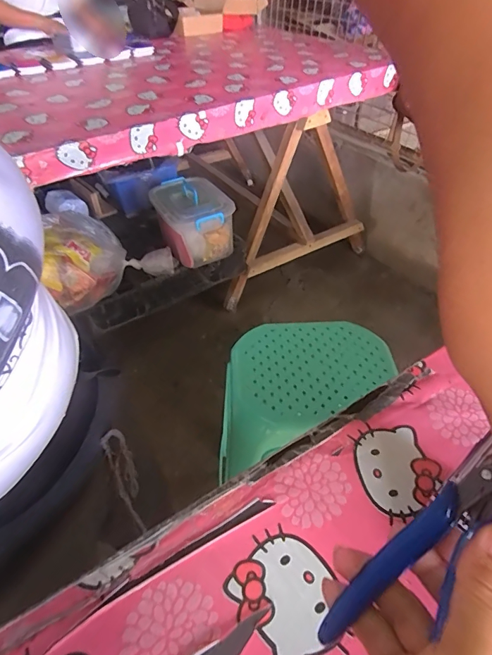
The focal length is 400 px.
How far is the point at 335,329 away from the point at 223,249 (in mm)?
737

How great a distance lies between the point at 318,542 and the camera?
320 millimetres

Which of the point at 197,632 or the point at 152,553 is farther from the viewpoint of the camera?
the point at 152,553

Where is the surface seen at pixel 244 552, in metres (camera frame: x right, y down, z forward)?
(-0.001, 0.178, 0.316)

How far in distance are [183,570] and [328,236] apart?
1658mm

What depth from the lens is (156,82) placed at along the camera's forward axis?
4.314 feet

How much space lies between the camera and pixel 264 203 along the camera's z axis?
5.129ft

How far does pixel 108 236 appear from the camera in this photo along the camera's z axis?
137.3 centimetres

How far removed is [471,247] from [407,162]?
1.861m

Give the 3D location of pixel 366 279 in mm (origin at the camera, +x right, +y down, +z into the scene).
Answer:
(563, -226, 1873)

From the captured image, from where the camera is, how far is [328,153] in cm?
158.6

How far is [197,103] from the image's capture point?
1152 millimetres

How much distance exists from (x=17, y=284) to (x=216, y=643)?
0.272 metres

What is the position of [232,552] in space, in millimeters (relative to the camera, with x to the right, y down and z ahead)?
(-11, 178, 316)

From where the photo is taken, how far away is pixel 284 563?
12.23 inches

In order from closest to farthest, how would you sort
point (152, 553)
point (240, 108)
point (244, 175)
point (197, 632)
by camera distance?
point (197, 632) → point (152, 553) → point (240, 108) → point (244, 175)

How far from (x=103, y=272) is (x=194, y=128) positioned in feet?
1.738

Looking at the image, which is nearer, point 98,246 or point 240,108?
point 240,108

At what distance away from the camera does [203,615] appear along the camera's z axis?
287 millimetres

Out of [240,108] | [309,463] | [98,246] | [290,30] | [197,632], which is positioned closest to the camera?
[197,632]

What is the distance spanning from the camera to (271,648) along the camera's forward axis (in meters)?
0.275

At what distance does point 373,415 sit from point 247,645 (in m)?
0.217

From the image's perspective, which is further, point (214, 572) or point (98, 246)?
point (98, 246)
